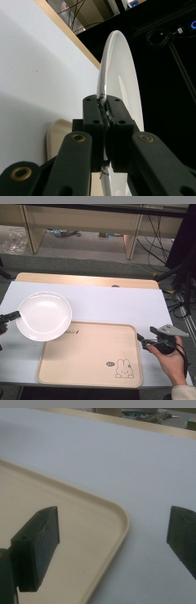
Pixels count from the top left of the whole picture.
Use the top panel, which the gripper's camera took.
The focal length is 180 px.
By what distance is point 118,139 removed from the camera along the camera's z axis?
83 mm

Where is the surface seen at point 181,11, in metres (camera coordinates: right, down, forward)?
(0.447, -0.463, 0.976)

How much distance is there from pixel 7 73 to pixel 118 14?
3.379ft

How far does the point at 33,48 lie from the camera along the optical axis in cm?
27.3

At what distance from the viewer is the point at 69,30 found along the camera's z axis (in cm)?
46.3

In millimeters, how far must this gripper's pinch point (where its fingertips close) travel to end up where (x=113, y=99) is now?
15

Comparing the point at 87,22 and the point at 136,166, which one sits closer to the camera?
the point at 136,166

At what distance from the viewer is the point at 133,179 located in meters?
0.07

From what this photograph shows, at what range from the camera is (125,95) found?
0.814 ft

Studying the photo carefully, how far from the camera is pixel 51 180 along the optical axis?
0.162 ft

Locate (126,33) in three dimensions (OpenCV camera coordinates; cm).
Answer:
(17.7, -40.2, 110.9)

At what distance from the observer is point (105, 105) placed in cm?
11.8

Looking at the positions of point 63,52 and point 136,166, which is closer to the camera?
point 136,166

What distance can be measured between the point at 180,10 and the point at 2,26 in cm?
102.5

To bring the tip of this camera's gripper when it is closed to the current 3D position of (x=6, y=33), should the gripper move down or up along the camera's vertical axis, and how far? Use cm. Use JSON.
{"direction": "up", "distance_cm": 9.2}

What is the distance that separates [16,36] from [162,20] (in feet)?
3.18

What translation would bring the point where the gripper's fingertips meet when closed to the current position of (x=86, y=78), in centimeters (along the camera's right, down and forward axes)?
(-3.2, -5.8, 34.9)

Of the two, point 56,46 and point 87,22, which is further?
point 87,22

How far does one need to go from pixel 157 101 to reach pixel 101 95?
1.35m

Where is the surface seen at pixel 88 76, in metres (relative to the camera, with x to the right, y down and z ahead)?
(-0.026, -0.059, 0.482)

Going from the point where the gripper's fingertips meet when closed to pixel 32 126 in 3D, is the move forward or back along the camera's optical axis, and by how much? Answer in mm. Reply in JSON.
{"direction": "forward", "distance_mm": 102}

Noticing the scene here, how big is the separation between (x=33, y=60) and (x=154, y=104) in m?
1.27

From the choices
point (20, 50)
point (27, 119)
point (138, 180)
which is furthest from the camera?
point (20, 50)

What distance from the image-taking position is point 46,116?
0.826 ft

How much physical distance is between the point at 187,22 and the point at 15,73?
106.9 centimetres

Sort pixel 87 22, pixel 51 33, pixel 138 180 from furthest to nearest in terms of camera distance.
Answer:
pixel 87 22 > pixel 51 33 > pixel 138 180

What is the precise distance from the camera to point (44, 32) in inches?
12.92
